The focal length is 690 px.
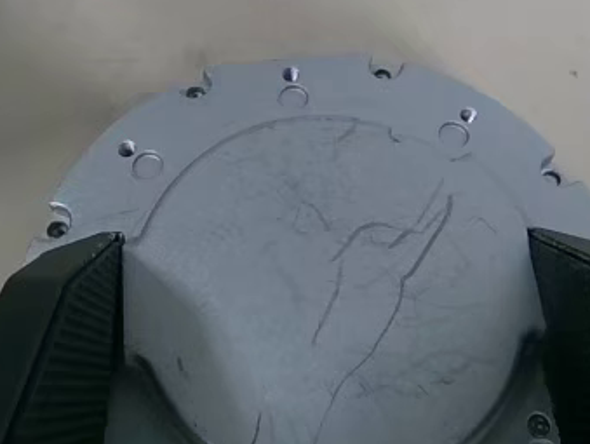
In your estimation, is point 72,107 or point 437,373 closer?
point 437,373

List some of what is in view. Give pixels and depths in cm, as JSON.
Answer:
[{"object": "lid", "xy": [329, 317], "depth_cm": 9.1}]

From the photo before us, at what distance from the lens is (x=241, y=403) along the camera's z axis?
0.285 feet

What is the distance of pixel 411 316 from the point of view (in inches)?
3.62

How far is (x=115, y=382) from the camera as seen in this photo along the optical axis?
0.289 feet

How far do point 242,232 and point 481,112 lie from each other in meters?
0.043

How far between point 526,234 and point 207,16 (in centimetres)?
8.9

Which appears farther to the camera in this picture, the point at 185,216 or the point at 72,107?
the point at 72,107

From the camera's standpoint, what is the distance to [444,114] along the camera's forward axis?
0.107 meters

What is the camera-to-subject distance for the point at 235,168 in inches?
3.91

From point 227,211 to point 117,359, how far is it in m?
0.025

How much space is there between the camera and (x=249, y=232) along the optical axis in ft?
0.312

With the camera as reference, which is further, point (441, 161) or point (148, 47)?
point (148, 47)

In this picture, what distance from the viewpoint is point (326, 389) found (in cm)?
8.8

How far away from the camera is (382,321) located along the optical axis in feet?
0.299

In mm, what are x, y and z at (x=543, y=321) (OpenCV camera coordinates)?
(33, 13, 94)

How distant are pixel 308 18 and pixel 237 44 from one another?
18 mm

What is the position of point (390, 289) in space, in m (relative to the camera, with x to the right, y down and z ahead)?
(0.012, 0.009, 0.093)
